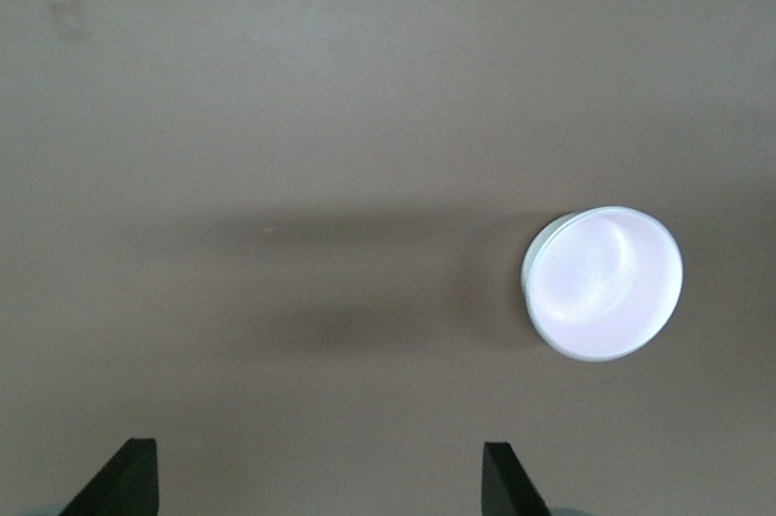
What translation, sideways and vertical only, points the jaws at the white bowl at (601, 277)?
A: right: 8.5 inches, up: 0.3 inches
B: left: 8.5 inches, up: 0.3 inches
A
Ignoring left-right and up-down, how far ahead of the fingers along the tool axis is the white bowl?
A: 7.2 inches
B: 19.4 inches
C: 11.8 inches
C
